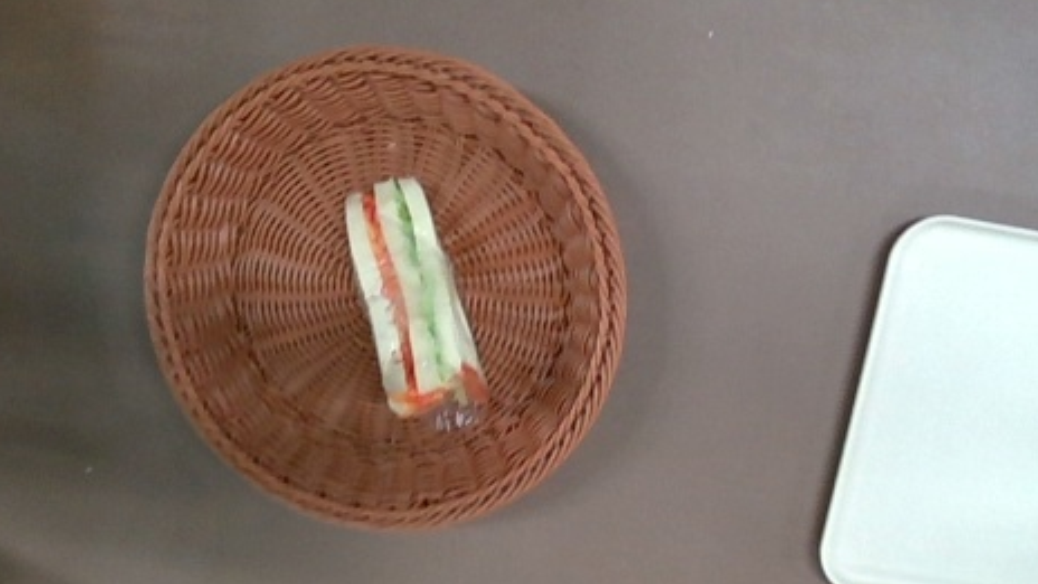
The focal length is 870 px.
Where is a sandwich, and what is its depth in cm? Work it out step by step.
Position in the image: (412, 298)
Edges: (367, 307), (454, 285)
Apparent span = √((454 - 367)² + (307 - 285)²) = 90 px
True span ≈ 4.9 cm
Depth = focal length · true span / apparent span = 870 · 4.9 / 90 = 47.4 cm
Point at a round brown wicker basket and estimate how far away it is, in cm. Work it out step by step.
Position in the image: (540, 184)
Edges: (146, 288), (625, 288)
Apparent span = 625 - 146 = 479 px
True span ≈ 29.2 cm
Depth = focal length · true span / apparent span = 870 · 29.2 / 479 = 53.0 cm
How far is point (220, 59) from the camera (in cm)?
55.0
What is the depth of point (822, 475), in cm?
59.6
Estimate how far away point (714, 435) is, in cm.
59.2
